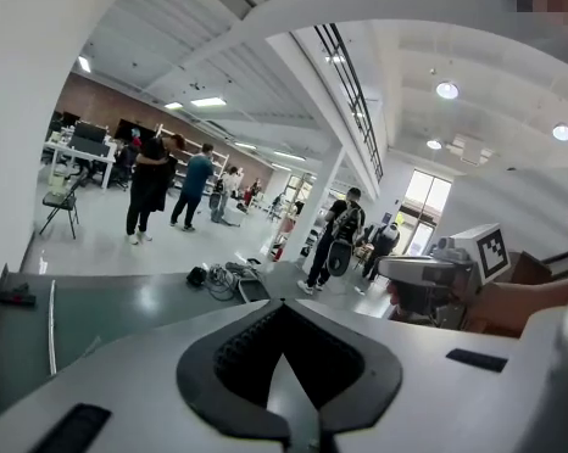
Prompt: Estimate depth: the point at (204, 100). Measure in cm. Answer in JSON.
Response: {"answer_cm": 289.7}

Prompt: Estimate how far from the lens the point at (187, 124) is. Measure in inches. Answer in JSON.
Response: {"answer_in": 204.7}

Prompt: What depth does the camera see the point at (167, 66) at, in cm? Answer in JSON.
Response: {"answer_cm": 240.9}

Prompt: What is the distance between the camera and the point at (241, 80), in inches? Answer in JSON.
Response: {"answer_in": 99.0}

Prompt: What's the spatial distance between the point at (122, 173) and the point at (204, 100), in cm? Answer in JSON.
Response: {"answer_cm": 290.2}

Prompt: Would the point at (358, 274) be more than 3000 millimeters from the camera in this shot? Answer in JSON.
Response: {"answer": true}

